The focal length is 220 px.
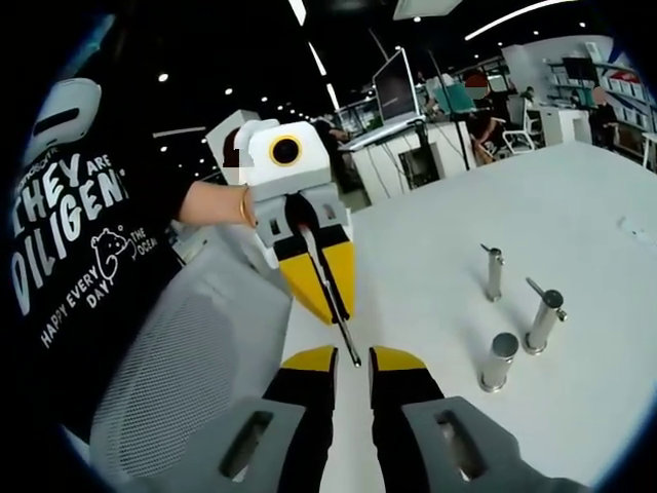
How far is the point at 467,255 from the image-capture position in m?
0.272

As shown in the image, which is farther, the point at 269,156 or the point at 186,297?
the point at 186,297

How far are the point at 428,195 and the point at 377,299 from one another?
328 millimetres

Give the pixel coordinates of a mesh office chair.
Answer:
[195, 380]

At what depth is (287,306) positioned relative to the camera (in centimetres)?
35.1

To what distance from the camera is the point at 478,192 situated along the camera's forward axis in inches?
15.87

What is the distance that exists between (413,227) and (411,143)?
1.724m

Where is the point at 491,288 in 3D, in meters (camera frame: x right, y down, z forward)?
(0.158, 0.039, 0.189)

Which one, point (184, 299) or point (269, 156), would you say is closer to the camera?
point (269, 156)

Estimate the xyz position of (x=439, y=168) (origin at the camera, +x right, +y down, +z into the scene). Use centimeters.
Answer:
(96.6, -80.7, 189.2)

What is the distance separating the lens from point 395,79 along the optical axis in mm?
567

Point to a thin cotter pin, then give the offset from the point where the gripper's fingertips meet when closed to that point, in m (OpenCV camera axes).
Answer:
(333,299), offset (-0.009, -0.034, -0.004)

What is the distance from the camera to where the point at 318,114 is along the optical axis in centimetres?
388.5

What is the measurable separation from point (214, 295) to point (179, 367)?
122mm

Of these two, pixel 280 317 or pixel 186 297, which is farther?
pixel 280 317

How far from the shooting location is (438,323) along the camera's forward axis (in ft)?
0.690

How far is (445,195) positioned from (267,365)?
0.491m

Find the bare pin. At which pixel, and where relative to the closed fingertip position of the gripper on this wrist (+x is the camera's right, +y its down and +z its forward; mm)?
(497, 363), offset (97, 11, -25)

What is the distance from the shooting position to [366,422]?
149mm

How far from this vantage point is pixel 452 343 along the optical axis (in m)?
0.182
